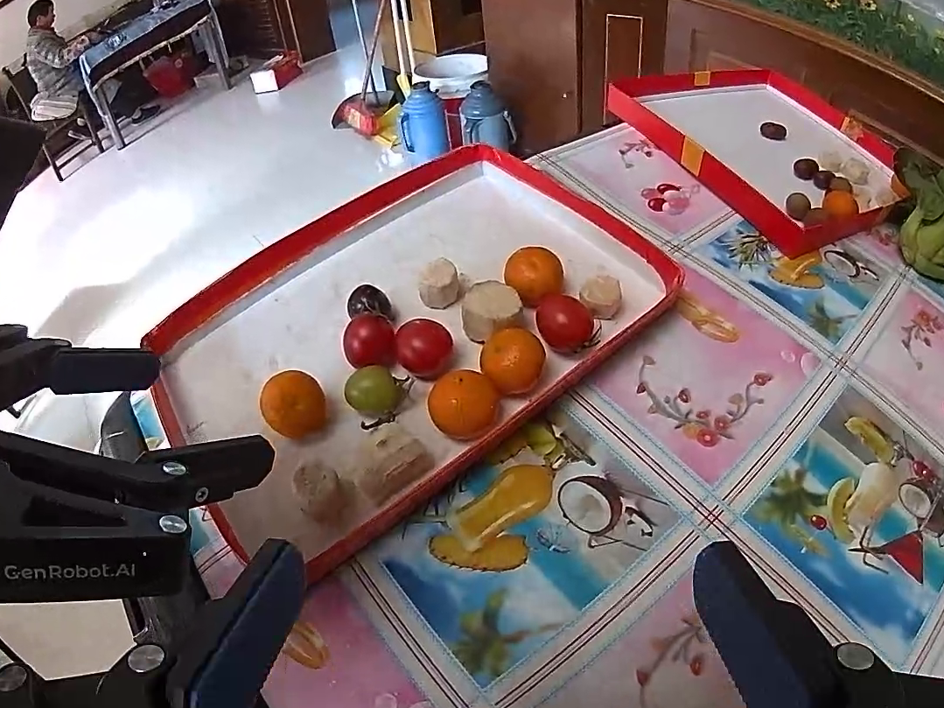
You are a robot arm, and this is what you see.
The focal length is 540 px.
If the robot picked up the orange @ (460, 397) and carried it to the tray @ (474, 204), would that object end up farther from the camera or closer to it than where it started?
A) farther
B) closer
A) farther
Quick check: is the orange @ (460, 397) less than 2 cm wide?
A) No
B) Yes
A) No
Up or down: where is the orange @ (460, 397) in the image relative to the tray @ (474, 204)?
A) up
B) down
B) down
